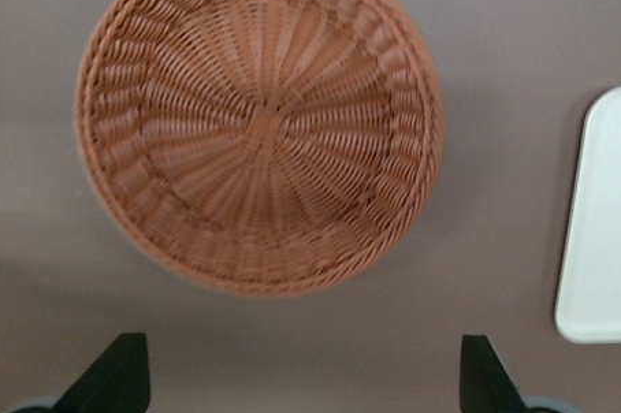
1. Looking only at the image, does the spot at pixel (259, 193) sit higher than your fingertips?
Yes.
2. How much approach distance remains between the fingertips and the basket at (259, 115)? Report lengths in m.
0.311 m.
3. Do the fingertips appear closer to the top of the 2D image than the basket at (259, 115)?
No.
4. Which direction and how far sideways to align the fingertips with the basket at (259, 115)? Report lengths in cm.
Left: 6.4 cm.
